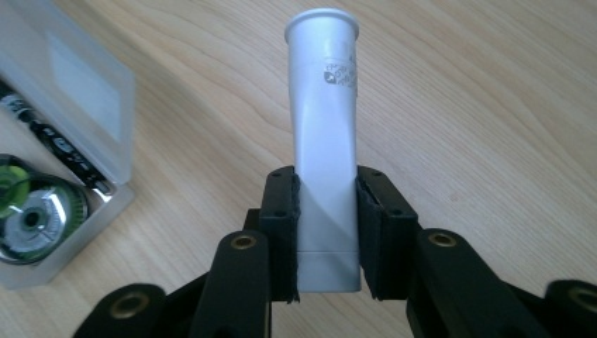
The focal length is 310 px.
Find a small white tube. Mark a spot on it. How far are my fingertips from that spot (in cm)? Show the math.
Where the fingertips would meet: at (322, 186), depth ≈ 11.2 cm
Small white tube: at (321, 30), depth ≈ 10.2 cm
Ahead = object depth − fingertip depth = 10.2 − 11.2 = -1.0 cm
Right of the fingertips ≈ -0.1 cm
Down from the fingertips ≈ -5.3 cm
Total distance = √(ahead² + right² + down²) = √((-1.0)² + (-0.1)² + (-5.3)²) = 5.4 cm
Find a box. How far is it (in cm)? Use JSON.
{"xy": [69, 78], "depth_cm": 20.6}
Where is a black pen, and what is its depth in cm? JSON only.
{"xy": [48, 135], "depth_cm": 18.0}
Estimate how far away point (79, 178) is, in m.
0.18
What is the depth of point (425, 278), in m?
0.07
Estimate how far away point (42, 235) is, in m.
0.16
